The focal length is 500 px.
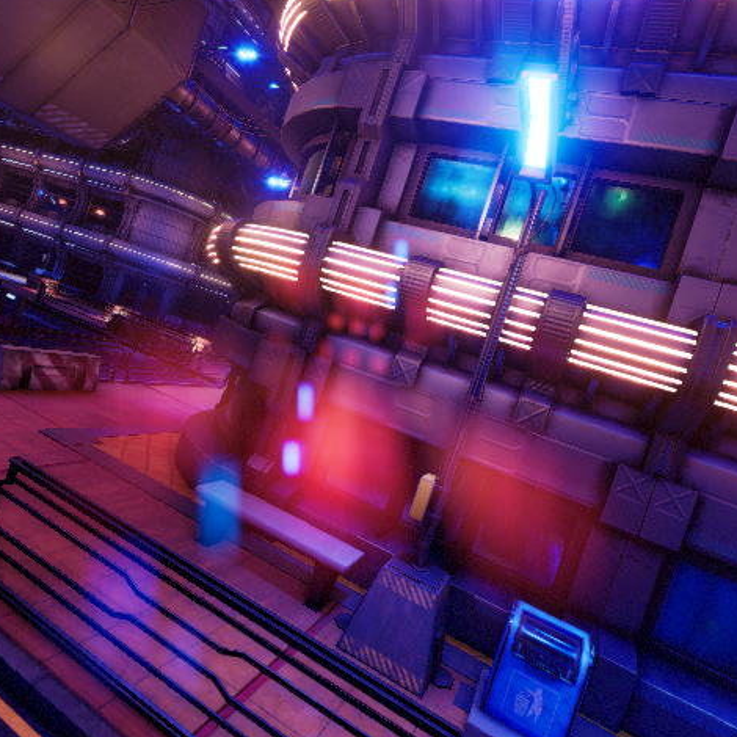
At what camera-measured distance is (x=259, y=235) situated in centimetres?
778

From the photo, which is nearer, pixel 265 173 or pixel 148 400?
pixel 148 400

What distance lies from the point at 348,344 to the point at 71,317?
21658 millimetres

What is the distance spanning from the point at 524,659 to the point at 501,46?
8140 millimetres

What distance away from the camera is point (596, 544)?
22.7 feet

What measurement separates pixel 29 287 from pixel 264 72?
2703 cm

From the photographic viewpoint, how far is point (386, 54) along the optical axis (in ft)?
26.1

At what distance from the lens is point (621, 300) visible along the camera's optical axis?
6573 millimetres

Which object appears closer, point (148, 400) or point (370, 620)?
point (370, 620)

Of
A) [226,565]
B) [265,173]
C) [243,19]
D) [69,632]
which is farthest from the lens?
[243,19]

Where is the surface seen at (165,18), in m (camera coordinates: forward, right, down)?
(16.78, -7.17, -12.38)

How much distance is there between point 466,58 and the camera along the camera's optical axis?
746 centimetres

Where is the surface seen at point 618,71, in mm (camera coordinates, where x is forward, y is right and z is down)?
(6714, 3403, -4066)

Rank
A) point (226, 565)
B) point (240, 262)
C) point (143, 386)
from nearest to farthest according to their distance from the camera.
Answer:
point (226, 565)
point (240, 262)
point (143, 386)

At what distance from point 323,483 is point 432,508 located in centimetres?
281

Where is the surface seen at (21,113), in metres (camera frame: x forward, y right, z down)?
(17.31, -12.60, -9.26)

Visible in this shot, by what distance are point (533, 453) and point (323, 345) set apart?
3.48m

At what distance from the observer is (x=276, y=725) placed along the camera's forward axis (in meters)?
4.59

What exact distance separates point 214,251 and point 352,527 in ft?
17.7

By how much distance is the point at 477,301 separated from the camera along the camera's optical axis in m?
6.37

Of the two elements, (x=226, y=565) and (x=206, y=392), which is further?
(x=206, y=392)

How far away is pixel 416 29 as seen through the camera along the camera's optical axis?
24.4 feet

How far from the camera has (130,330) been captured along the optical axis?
22807 millimetres
